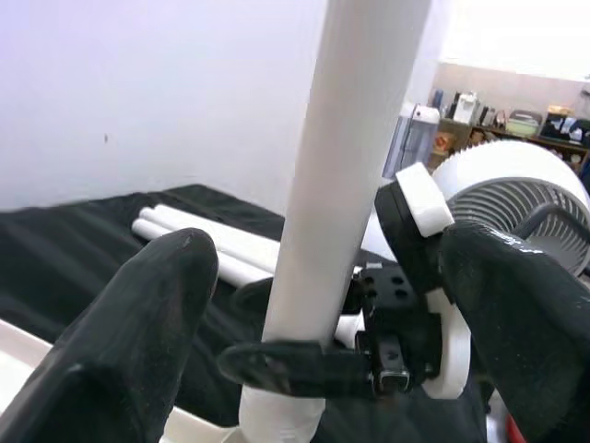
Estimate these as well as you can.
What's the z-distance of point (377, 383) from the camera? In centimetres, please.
~17 centimetres
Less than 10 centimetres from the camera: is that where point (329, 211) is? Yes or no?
No
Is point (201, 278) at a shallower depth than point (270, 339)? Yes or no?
Yes
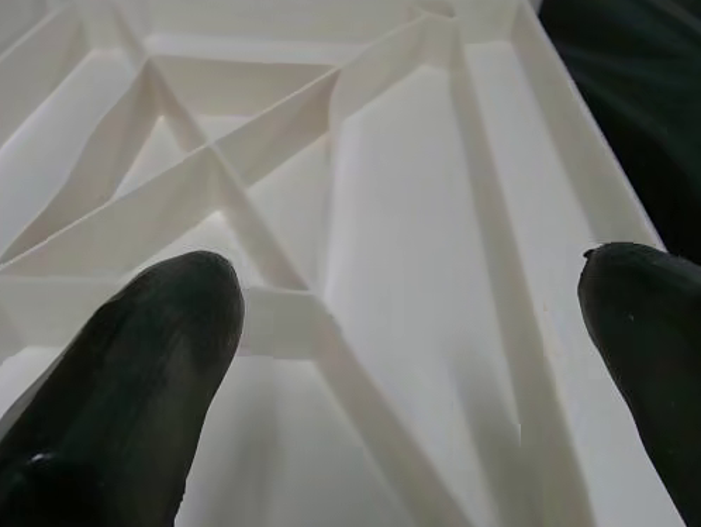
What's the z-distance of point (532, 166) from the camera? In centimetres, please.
~22 centimetres
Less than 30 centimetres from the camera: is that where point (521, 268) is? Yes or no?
Yes
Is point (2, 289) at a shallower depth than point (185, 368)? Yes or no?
No
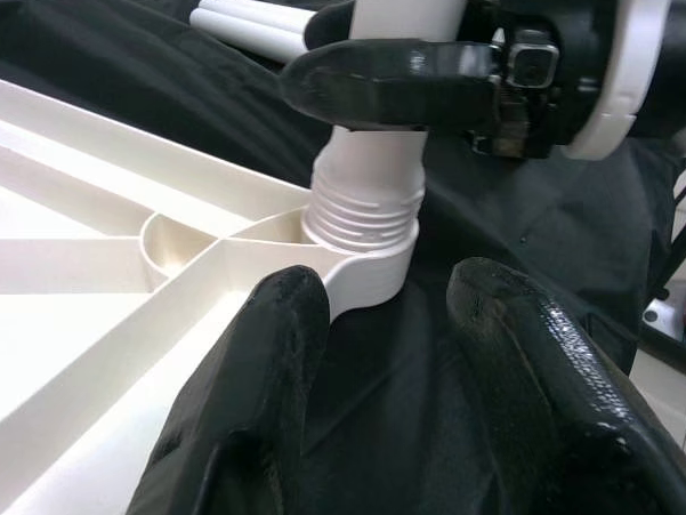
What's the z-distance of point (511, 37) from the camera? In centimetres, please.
~13 centimetres
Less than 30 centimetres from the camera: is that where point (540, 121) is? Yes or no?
Yes
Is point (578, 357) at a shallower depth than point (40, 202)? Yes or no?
Yes
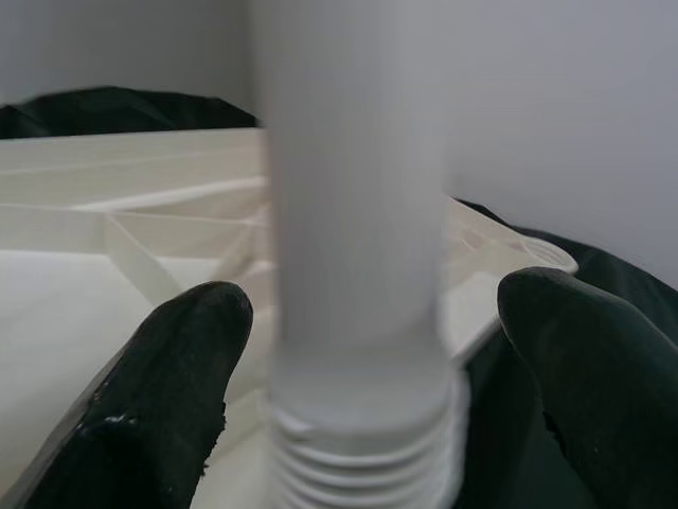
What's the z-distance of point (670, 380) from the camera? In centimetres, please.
~6 centimetres
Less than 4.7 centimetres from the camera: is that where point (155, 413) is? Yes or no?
No
